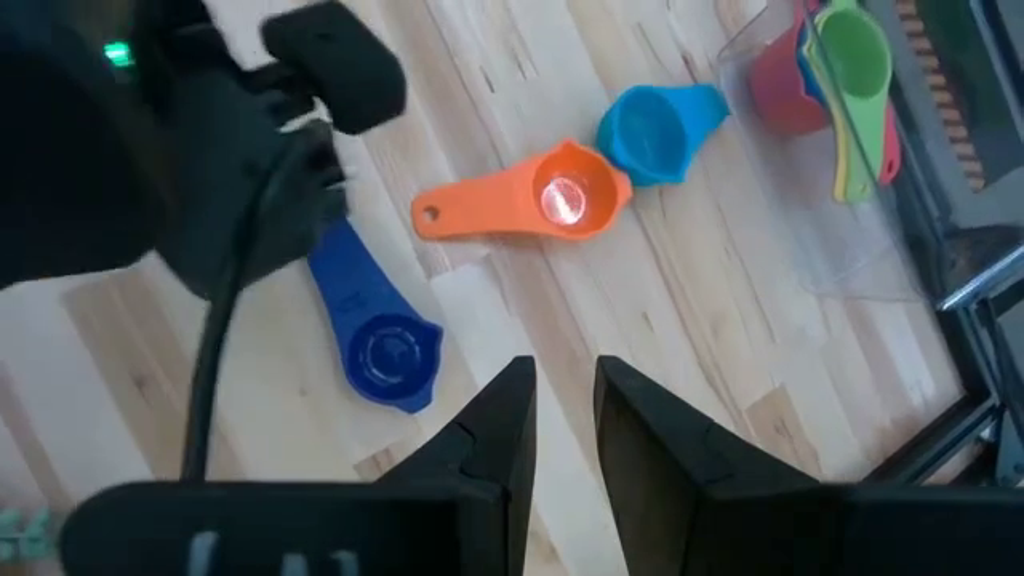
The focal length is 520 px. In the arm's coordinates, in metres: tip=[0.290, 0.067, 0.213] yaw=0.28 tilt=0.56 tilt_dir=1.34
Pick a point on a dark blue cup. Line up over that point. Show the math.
Dark blue cup: at (389, 352)
Where the gripper would land: (433, 359)
Offset right in the image ~ -0.025 m
Offset up in the image ~ 0.004 m
Image right, in the arm's axes = (cos(yaw), sin(yaw)) = (cos(0.28), sin(0.28)) = (0.961, 0.276)
Image up, in the arm's axes = (-sin(yaw), cos(yaw)) = (-0.276, 0.961)
Move = offset right * image right + offset up * image up = -0.025 * (0.961, 0.276) + 0.004 * (-0.276, 0.961) = (-0.025, -0.003) m
Target = tip + move = (0.290, 0.067) + (-0.025, -0.003) = (0.265, 0.064) m
Distance to move = sqrt((-0.025)**2 + (-0.003)**2) = 0.025 m
Lined up already (within 0.02 m)? 0.025 >= 0.02, so no
